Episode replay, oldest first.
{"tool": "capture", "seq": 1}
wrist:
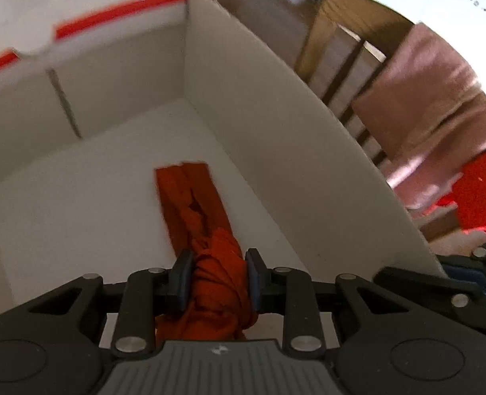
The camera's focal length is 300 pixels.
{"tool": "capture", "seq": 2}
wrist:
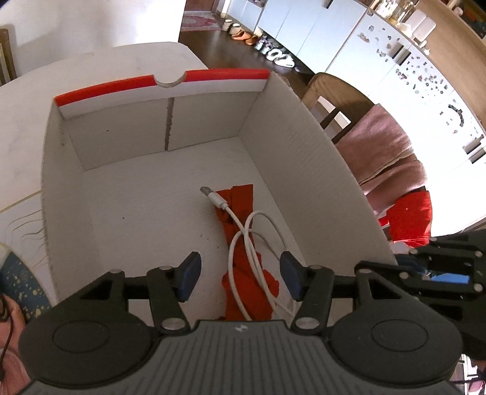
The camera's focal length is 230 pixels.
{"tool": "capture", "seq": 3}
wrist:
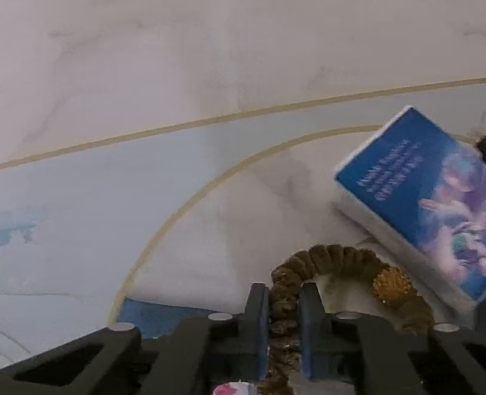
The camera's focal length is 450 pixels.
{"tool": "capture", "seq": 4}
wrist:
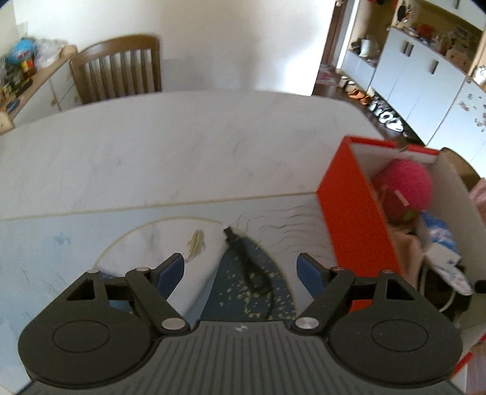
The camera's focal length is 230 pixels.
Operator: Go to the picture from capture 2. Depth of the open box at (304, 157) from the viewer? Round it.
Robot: Approx. 21cm.
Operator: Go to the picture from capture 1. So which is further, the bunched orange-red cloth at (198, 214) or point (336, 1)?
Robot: Point (336, 1).
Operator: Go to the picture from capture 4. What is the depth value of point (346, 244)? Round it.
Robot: Approx. 23cm.
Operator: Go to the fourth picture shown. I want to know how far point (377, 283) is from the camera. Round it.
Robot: Approx. 8cm.
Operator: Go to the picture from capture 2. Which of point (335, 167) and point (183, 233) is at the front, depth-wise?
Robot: Point (335, 167).
